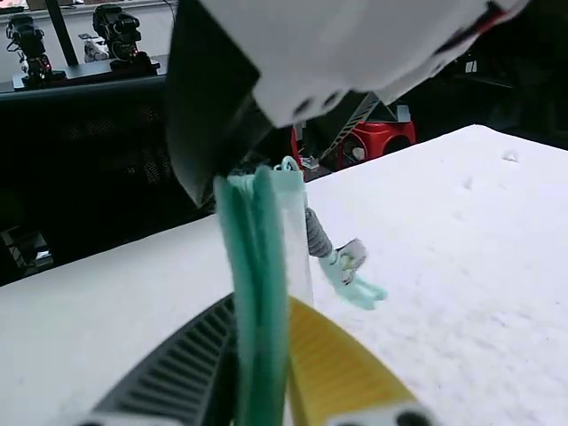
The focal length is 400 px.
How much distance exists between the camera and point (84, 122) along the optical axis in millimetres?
562

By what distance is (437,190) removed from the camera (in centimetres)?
52.8

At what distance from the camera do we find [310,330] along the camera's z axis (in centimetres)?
11.5

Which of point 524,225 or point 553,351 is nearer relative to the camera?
point 553,351

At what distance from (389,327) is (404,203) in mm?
202

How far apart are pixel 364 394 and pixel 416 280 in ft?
1.087

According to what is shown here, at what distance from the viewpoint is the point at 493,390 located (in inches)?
11.95

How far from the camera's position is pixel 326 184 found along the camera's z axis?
58.7 centimetres

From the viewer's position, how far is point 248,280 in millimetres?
112

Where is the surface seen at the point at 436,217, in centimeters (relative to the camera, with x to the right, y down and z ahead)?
(18.0, 0.2, 47.9)

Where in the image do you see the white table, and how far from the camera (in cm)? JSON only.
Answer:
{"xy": [461, 267], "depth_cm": 40.8}

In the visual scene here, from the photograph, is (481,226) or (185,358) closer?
(185,358)

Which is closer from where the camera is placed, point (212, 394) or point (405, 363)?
point (212, 394)

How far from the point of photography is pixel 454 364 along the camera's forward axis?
12.81 inches

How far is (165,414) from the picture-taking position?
8.5 cm

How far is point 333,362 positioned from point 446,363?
0.878 feet

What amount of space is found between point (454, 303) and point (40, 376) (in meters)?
0.385

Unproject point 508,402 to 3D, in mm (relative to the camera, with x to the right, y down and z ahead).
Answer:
(164, 137, 294)

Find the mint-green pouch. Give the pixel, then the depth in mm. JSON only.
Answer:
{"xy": [258, 240], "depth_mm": 113}
